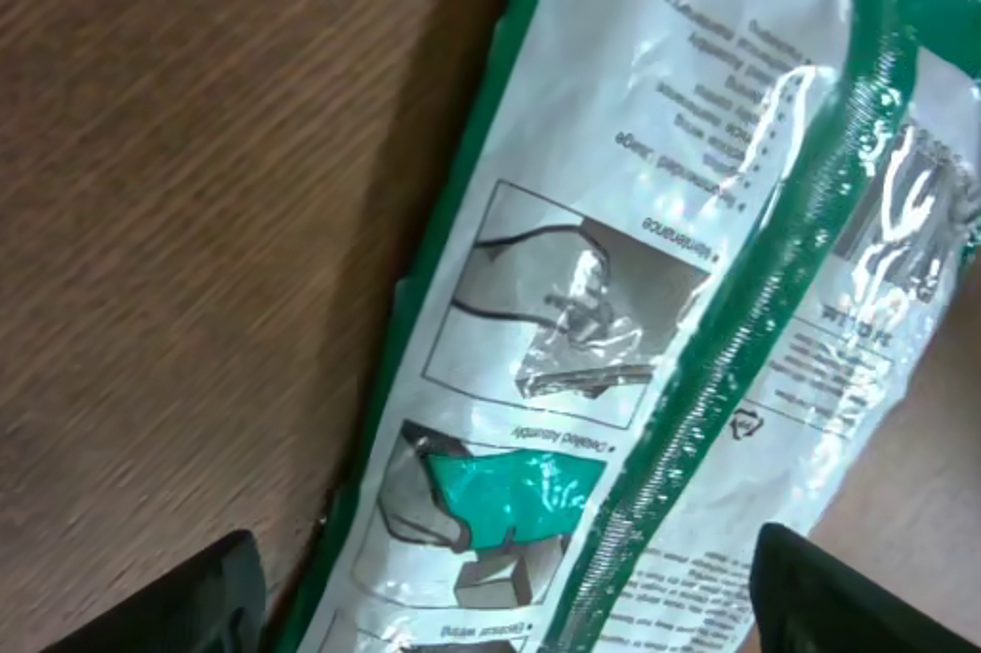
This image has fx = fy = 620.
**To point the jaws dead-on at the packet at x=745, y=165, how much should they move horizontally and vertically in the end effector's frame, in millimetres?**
The gripper should go 48 mm right and 50 mm up.

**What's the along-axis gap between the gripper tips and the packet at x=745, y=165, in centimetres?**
Approx. 5.6 cm.

